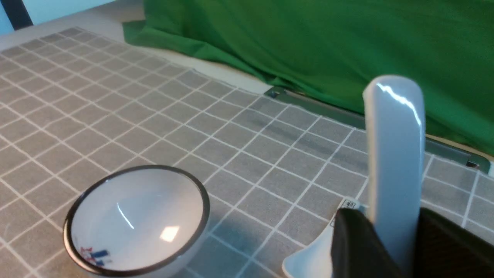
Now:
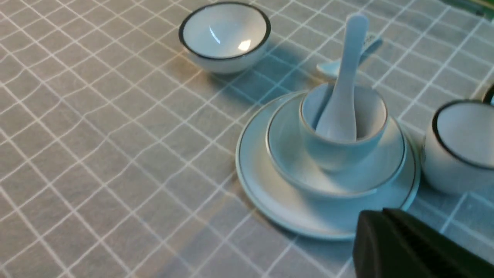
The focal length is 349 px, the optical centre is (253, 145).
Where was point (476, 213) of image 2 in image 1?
out of view
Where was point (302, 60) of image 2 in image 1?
[259, 243]
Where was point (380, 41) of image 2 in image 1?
[361, 208]
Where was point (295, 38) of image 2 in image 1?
[247, 205]
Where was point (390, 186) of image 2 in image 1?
out of view
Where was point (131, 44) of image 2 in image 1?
[5, 226]
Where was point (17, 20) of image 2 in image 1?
out of view
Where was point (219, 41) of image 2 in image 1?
[132, 226]
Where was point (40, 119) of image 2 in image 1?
out of view
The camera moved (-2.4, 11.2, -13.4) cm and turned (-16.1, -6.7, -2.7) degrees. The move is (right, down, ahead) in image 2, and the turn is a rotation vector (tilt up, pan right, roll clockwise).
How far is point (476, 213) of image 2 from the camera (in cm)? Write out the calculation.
Same point in image 1: out of view, so can't triangulate
Depth ≈ 33.5 cm
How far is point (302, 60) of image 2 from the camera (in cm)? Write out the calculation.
Same point in image 1: (259, 243)
Lens distortion: small
Without the rotation = (259, 243) rotated by (16.1, 6.7, 2.7) degrees = (297, 144)
Parallax in y = 144 − 60 = 84 px
Pixels from centre = 144 − 145 = -1 px
Depth = (focal length × move down − pixels from centre × move ahead) ÷ parallax = (349 × 11.2 − (-1) × (-13.4)) ÷ 84 = (3908.8 − 13.4) ÷ 84 = 3895.4 ÷ 84 = 46.4 cm
